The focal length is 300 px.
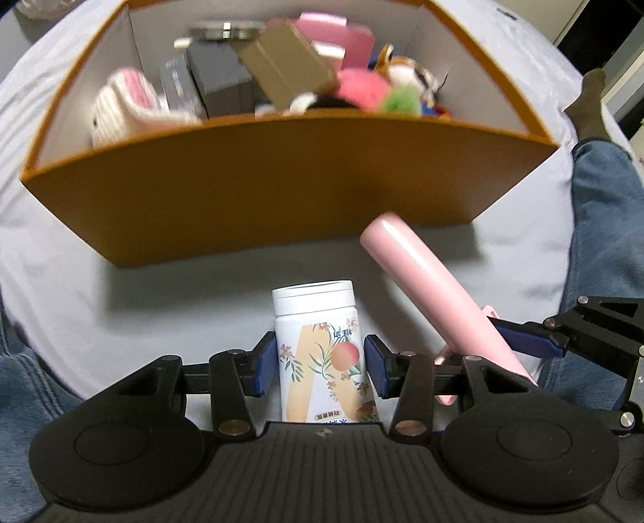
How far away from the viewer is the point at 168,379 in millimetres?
74

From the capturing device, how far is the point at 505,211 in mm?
248

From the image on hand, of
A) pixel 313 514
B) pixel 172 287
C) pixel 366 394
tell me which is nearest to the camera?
pixel 313 514

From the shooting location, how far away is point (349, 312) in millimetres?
136

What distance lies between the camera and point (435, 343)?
0.193 metres

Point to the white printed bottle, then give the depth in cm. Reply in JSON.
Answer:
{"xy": [318, 341], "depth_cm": 12.8}

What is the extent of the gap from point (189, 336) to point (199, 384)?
8.9 centimetres

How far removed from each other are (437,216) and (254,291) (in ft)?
0.456

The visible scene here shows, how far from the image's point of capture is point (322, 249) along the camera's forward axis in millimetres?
210

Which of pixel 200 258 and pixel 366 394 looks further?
pixel 200 258

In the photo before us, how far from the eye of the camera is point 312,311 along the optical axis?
0.434 ft

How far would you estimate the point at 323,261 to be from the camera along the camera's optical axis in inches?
8.15

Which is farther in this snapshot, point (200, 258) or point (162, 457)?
point (200, 258)

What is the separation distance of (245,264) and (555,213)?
1.076ft

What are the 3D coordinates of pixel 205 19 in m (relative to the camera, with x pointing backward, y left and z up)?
(-0.194, 0.112, 0.229)

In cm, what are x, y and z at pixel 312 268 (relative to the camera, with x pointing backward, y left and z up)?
(-20.4, 0.8, -0.5)

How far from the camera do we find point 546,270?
0.762 ft

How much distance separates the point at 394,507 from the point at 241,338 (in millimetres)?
153

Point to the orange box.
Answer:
[257,193]
